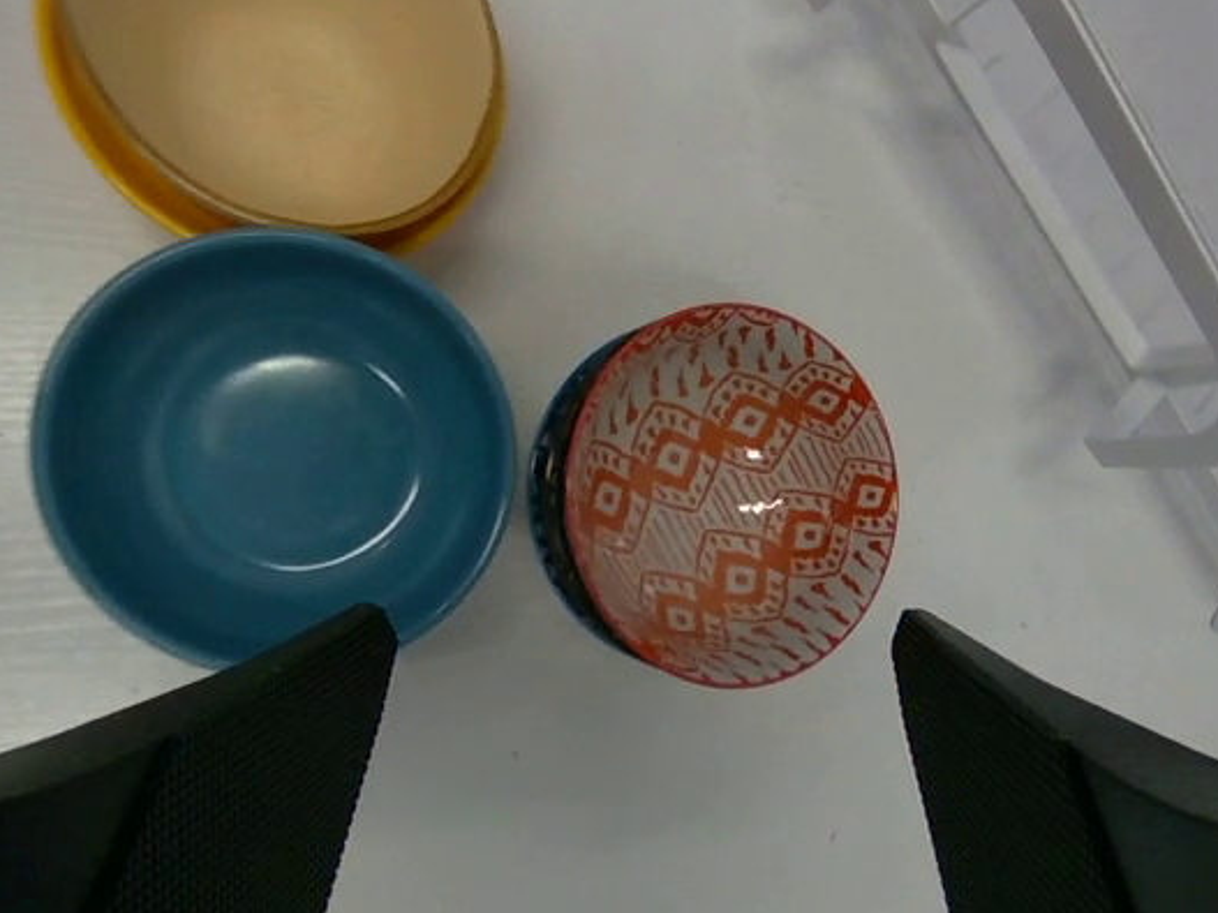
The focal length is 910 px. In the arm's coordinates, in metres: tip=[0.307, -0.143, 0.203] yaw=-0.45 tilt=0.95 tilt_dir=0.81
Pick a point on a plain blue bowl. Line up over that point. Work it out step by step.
Plain blue bowl: pixel (273, 424)
Going straight down, the gripper lands at: (495, 579)
Error right in the picture: about -0.058 m
Error up in the picture: about 0.044 m
Picture right, in the arm's axes = (cos(yaw), sin(yaw)) = (cos(-0.45), sin(-0.45)) = (0.900, -0.435)
Picture up, in the arm's axes = (-sin(yaw), cos(yaw)) = (0.435, 0.900)
Move = error right * picture right + error up * picture up = -0.058 * (0.900, -0.435) + 0.044 * (0.435, 0.900) = (-0.033, 0.065) m
Goal = tip + move = (0.307, -0.143) + (-0.033, 0.065) = (0.274, -0.078) m
Distance to move = sqrt((-0.033)^2 + 0.065^2) = 0.073 m
Lined up before the move (within 0.02 m)? 0.073 >= 0.02, so no
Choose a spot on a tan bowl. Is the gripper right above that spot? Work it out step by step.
Tan bowl: pixel (299, 88)
Going straight down, the gripper lands at: (495, 579)
Error right in the picture: about -0.053 m
Error up in the picture: about 0.154 m
Picture right, in the arm's axes = (cos(yaw), sin(yaw)) = (cos(-0.45), sin(-0.45)) = (0.900, -0.435)
Picture up, in the arm's axes = (-sin(yaw), cos(yaw)) = (0.435, 0.900)
Move = error right * picture right + error up * picture up = -0.053 * (0.900, -0.435) + 0.154 * (0.435, 0.900) = (0.019, 0.162) m
Goal = tip + move = (0.307, -0.143) + (0.019, 0.162) = (0.326, 0.019) m
Distance to move = sqrt(0.019^2 + 0.162^2) = 0.163 m
Lined up (within 0.02 m)? 0.163 >= 0.02, so no
